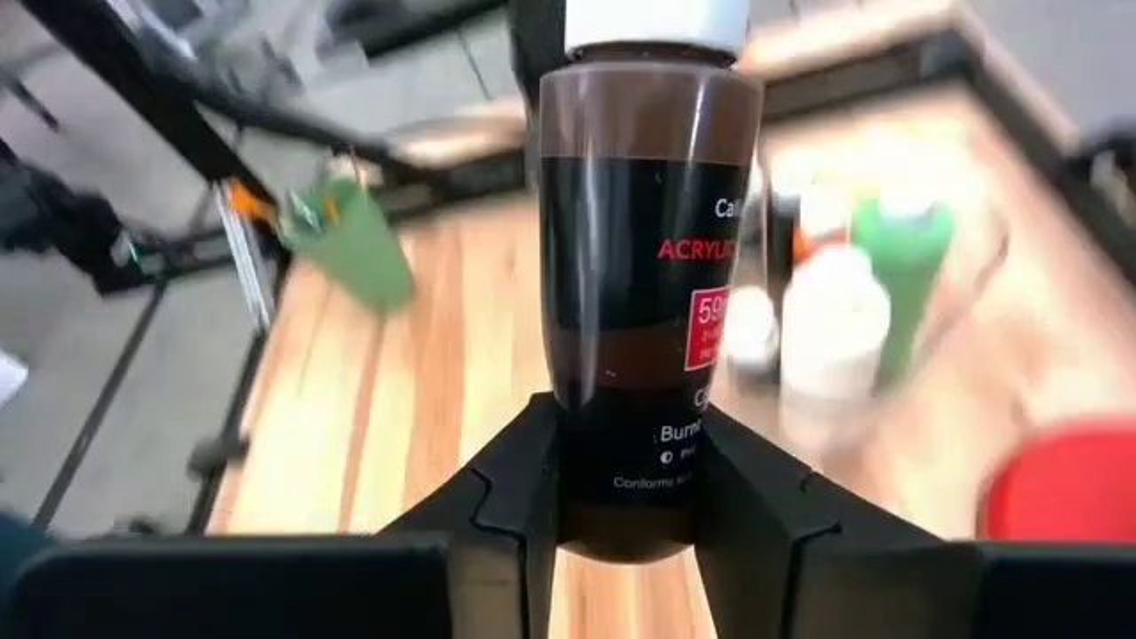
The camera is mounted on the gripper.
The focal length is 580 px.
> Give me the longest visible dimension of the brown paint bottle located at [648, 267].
approx. 0.076 m
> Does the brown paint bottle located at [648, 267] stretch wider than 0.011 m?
yes
